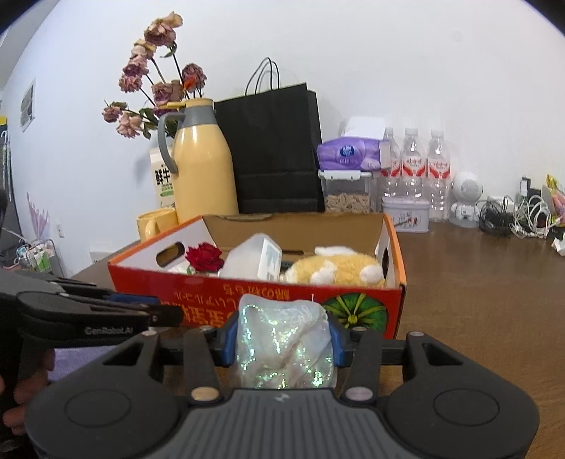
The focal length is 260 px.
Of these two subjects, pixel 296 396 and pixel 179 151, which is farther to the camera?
pixel 179 151

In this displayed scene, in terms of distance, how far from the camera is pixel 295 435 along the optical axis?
0.140 ft

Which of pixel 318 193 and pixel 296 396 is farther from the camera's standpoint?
pixel 318 193

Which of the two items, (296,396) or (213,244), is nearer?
(296,396)

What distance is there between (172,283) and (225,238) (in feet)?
0.795

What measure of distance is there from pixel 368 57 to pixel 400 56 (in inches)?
3.28

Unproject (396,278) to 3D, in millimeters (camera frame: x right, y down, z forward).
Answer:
(93, 19, 201)

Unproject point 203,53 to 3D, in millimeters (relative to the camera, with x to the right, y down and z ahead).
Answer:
(-247, -619, 606)

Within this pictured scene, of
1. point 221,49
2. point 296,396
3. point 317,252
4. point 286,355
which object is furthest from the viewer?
point 221,49

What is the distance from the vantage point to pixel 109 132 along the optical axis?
2.720ft

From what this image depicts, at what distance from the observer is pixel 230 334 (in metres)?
0.101

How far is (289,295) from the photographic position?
0.669 ft

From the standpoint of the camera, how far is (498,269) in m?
0.312

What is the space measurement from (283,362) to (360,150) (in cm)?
47.2

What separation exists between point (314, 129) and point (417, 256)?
1.149ft

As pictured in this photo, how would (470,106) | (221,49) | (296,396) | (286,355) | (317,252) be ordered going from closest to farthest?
1. (296,396)
2. (286,355)
3. (317,252)
4. (470,106)
5. (221,49)

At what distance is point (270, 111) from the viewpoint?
53.4cm

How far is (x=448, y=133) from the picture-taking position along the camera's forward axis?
1.663ft

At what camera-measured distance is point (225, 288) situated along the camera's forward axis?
221mm

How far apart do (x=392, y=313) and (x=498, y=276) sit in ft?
0.858

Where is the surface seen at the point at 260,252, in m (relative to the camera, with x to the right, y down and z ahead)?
(-0.023, -0.002, 0.258)

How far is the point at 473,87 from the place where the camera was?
42.9cm

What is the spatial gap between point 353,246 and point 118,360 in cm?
38.1
